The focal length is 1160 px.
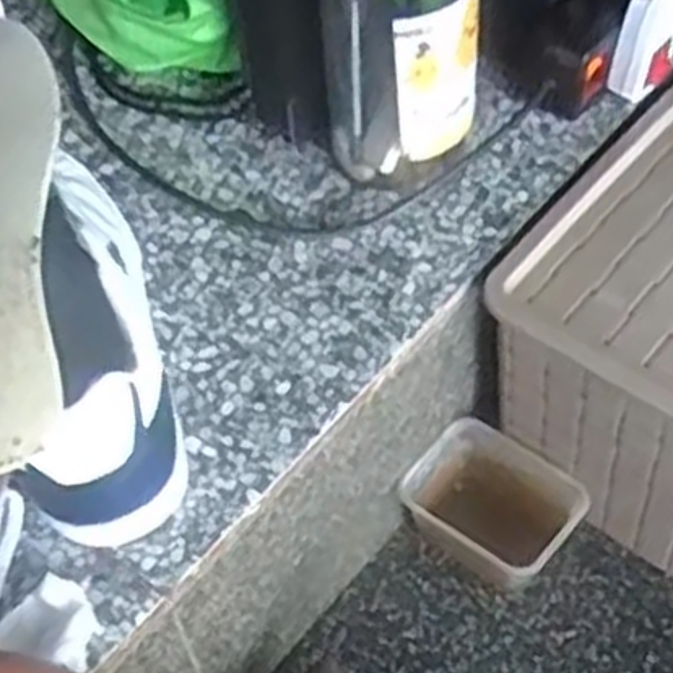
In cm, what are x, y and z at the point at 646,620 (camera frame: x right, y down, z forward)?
(19.9, 18.2, 72.5)

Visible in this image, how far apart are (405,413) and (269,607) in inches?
5.52

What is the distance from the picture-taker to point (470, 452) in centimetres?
76.7

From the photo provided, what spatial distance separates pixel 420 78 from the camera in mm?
654

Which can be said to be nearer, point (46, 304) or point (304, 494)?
point (46, 304)

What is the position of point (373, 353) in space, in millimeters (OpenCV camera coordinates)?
(21, 10, 646)

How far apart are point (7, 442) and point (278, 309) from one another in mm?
216

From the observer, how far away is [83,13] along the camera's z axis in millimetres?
792

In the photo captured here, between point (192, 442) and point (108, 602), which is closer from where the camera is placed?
point (108, 602)

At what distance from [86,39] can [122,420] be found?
374 millimetres

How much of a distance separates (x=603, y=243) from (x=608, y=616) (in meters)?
0.238

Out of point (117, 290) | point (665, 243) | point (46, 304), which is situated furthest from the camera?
point (665, 243)

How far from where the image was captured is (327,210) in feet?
2.379

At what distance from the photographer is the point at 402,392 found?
2.192 ft

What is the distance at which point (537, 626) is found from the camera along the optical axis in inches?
28.49

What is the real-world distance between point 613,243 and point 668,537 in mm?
184

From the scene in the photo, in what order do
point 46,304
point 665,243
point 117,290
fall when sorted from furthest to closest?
point 665,243
point 117,290
point 46,304

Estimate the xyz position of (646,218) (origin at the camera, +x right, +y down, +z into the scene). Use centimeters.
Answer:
(18.8, -7.1, 70.7)

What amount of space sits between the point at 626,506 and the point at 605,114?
0.252 meters

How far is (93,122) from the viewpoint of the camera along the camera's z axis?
79.2cm

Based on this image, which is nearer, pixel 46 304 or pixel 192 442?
pixel 46 304

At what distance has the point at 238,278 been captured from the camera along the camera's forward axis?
0.691 meters

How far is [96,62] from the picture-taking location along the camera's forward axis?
82.0 cm
